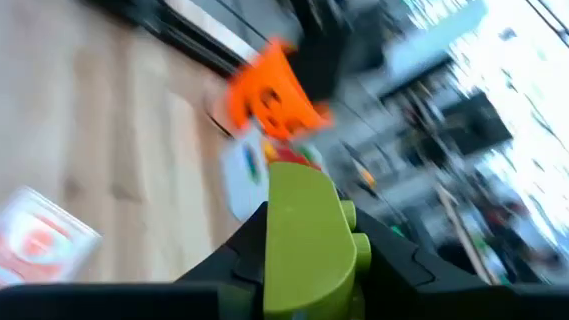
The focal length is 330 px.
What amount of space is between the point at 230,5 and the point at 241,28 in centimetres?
28.4

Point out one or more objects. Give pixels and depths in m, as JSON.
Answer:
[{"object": "green brick", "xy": [307, 243], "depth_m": 0.072}]

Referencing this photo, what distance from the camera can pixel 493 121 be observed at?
318.7cm

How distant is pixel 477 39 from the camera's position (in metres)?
3.604

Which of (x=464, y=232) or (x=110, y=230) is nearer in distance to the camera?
(x=110, y=230)

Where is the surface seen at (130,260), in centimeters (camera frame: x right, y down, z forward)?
(-15.0, 9.8, 31.3)

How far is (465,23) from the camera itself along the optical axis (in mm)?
3645

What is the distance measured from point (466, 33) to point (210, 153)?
13.423 ft

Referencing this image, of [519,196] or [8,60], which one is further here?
[519,196]

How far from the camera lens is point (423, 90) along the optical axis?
3.709 meters

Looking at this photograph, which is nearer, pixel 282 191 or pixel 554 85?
pixel 282 191

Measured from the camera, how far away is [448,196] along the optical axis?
2959mm

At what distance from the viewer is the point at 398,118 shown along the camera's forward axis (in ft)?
12.381

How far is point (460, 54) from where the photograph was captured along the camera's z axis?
3684 millimetres

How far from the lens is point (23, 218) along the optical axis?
0.257m

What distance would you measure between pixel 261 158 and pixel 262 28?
3424mm

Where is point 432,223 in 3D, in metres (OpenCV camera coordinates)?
(1.406, 0.603, 3.083)

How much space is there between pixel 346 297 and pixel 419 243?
3.043 metres
